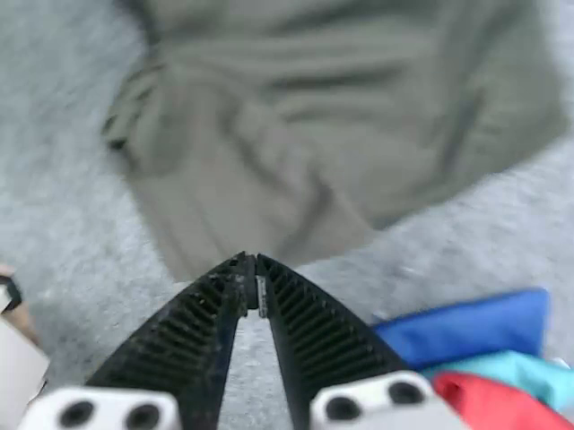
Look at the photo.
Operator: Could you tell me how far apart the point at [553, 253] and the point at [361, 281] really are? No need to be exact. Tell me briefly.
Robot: Best guess: 12cm.
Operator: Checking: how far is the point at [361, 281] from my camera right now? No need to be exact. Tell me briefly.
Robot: 24cm from the camera.
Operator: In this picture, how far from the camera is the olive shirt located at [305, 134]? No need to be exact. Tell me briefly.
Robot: Its depth is about 20cm.
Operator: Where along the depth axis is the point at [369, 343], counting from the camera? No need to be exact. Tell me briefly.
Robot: About 9cm.
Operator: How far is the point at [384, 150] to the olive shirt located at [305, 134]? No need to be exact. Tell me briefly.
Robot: Around 4cm.
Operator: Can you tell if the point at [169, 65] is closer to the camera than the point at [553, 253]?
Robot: yes
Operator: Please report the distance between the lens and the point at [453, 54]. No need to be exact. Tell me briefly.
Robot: Around 20cm.
